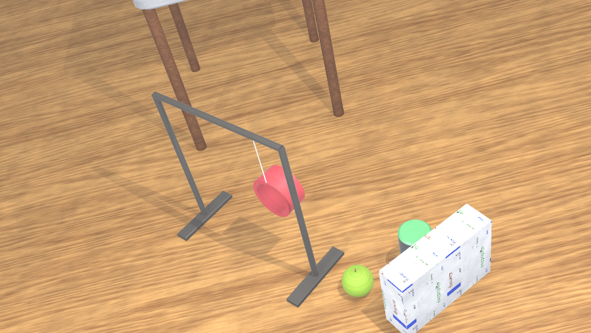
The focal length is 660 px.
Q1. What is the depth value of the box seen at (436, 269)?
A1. Its depth is about 1.18m.

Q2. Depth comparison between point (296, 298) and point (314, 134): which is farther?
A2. Point (314, 134), I'd say.

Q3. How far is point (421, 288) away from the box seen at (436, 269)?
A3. About 0.04m.

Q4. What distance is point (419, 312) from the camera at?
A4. Point (419, 312) sits about 1.22m away.

